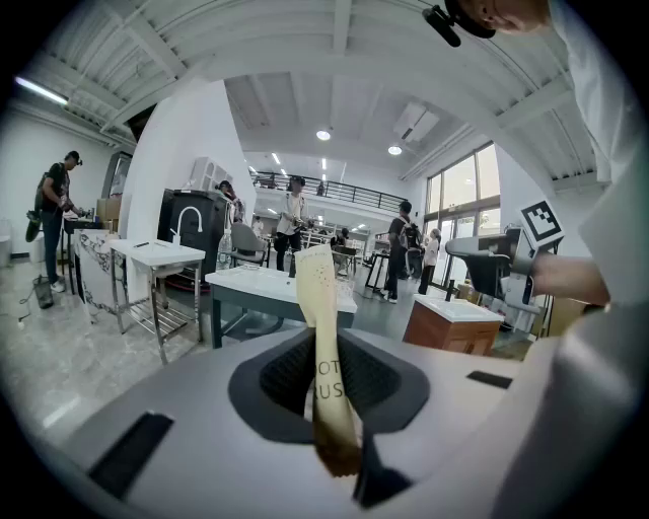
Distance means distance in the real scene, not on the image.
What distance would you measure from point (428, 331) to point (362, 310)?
1053 mm

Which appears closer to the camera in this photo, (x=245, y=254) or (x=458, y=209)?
(x=245, y=254)

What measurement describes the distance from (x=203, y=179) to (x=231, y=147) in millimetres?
1228

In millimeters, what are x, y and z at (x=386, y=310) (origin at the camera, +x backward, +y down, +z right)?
(-1928, 717, 839)

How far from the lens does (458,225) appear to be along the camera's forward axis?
12.680ft

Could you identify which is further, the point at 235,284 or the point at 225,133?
the point at 225,133

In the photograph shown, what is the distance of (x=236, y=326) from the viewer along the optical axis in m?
0.789

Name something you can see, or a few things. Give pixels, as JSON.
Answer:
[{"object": "packet", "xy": [316, 294]}]

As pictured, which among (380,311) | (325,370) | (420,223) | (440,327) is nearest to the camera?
(325,370)

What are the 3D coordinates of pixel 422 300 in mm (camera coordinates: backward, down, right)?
(-910, 288, 656)

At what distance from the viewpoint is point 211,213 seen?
4.063 ft

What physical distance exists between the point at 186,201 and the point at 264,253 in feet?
3.134

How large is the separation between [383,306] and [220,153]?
393.6cm

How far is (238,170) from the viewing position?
3.048 metres

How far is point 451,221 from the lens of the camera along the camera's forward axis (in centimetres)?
415.5

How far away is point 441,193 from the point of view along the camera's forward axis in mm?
4684

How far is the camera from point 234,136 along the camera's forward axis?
248.1 cm

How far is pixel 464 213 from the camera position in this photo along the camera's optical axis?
3.595 m
